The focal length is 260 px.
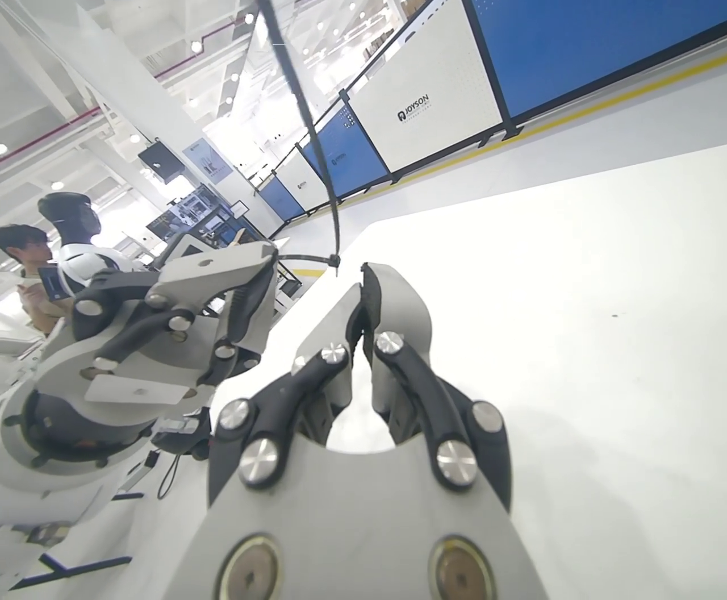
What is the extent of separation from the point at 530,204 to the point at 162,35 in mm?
5713

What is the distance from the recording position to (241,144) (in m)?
4.912

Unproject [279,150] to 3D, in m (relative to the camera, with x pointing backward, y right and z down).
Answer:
(-5.132, -2.068, -2.658)

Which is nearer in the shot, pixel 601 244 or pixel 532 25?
pixel 601 244

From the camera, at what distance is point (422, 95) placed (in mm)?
2316

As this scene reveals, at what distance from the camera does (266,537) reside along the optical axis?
46 millimetres

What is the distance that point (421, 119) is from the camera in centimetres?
247.5

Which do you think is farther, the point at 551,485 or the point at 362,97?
the point at 362,97

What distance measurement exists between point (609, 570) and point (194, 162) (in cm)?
446.0

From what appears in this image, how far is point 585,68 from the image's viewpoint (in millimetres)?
1681

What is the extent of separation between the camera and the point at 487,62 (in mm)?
1908

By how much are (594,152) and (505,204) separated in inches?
63.49

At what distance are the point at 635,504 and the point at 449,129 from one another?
9.330 feet

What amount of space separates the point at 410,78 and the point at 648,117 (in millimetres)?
1741

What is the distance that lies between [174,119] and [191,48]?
2.052m

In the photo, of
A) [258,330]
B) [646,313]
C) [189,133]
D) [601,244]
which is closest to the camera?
[258,330]

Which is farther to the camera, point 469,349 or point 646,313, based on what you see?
point 469,349

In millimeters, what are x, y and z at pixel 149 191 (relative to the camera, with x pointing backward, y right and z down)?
(-3964, -3621, -1414)

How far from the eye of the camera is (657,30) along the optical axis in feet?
4.643

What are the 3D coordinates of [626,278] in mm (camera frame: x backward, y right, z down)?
(-219, 213, -3)

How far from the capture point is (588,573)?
0.429 ft

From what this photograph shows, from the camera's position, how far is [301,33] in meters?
4.531

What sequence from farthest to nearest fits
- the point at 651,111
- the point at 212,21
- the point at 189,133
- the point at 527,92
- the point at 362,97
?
the point at 212,21
the point at 189,133
the point at 362,97
the point at 527,92
the point at 651,111
